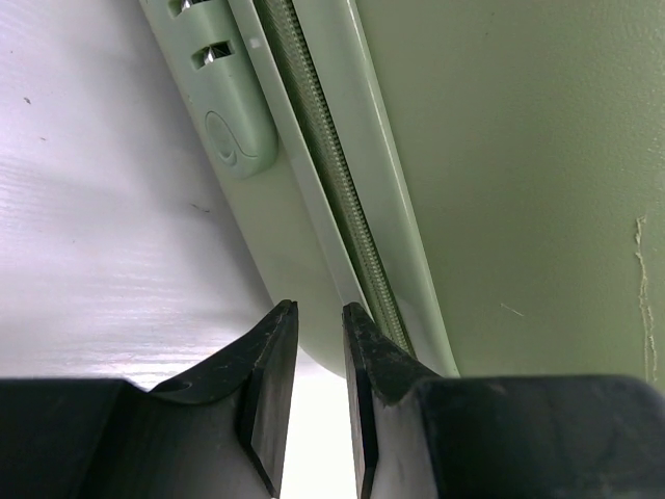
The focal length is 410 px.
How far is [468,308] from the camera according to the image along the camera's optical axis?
142mm

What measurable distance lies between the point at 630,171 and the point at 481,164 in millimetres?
35

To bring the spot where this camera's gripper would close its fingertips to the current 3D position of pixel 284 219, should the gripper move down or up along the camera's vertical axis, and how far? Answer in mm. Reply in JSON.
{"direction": "up", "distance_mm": 30}

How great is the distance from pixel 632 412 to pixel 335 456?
30.6 cm

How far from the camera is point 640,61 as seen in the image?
84 millimetres

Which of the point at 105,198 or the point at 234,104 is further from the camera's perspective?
the point at 105,198

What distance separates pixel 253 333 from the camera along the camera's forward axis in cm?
10.3

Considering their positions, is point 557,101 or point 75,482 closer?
point 75,482

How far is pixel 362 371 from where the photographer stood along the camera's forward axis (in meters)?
0.081

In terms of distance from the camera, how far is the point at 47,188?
0.169 meters

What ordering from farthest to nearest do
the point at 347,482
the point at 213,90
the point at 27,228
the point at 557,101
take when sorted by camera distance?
the point at 347,482
the point at 27,228
the point at 213,90
the point at 557,101

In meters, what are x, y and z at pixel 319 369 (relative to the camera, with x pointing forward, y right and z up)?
(0.288, -0.009, -0.083)

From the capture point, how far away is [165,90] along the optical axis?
0.205 meters

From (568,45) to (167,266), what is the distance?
0.189m

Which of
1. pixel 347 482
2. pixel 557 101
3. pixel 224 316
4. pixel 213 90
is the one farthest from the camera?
pixel 347 482

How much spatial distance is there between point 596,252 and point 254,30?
116mm

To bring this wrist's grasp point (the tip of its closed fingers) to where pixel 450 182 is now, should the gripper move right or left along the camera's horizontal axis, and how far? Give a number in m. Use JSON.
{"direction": "right", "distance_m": 0.042}

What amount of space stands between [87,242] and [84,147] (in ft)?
0.139

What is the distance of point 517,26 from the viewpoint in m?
0.091

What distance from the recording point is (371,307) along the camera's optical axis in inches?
6.03

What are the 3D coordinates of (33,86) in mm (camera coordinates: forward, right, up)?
(166, -123, 68)

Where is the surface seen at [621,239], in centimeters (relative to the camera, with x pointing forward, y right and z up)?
(10.5, 7.6, 0.3)

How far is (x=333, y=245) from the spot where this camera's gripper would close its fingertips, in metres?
0.020

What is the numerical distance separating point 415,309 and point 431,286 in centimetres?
1.1

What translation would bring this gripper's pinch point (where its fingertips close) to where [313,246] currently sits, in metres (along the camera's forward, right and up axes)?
(0.016, -0.002, 0.019)

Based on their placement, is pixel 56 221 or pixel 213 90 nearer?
pixel 213 90

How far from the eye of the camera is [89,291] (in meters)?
0.182
